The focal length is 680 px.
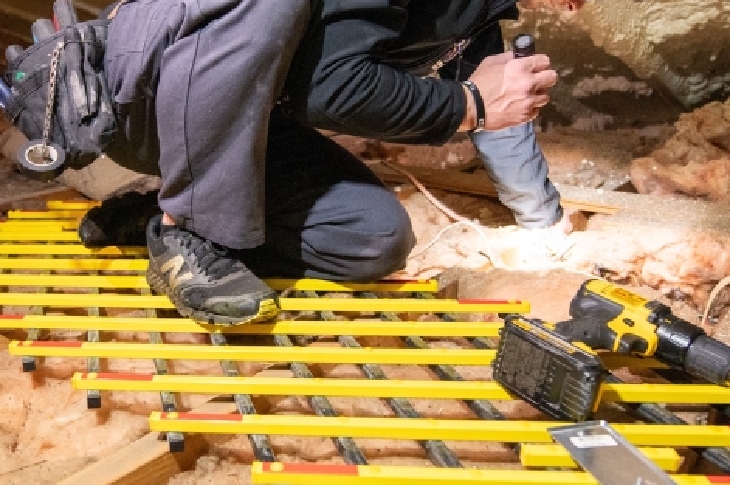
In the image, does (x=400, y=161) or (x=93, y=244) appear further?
(x=400, y=161)

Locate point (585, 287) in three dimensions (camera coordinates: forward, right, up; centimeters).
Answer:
(127, 36, -8)

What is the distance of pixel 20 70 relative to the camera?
4.25 feet

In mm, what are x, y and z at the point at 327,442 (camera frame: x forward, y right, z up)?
(1088, -68, -319)

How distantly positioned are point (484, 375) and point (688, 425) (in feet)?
1.05

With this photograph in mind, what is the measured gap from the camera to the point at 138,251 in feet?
5.60

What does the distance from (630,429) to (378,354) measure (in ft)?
1.31

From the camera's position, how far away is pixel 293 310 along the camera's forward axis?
1.49 metres

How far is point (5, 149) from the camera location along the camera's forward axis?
310 centimetres

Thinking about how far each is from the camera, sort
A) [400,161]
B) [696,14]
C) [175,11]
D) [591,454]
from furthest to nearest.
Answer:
[400,161], [696,14], [175,11], [591,454]

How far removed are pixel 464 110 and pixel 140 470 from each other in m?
0.92

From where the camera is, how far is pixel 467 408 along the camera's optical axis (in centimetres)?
118

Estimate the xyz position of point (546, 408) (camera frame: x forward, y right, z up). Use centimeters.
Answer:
(109, 25, -25)

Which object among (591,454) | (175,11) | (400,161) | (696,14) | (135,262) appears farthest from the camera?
(400,161)

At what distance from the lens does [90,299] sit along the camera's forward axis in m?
1.39

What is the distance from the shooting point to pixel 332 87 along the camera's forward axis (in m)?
1.29

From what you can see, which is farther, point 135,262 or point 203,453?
point 135,262

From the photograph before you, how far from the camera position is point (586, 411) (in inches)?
41.6

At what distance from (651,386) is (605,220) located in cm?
93

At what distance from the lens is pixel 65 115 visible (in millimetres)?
1296

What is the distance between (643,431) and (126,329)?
903 mm

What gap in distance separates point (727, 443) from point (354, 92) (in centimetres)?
78

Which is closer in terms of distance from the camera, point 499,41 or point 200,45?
point 200,45
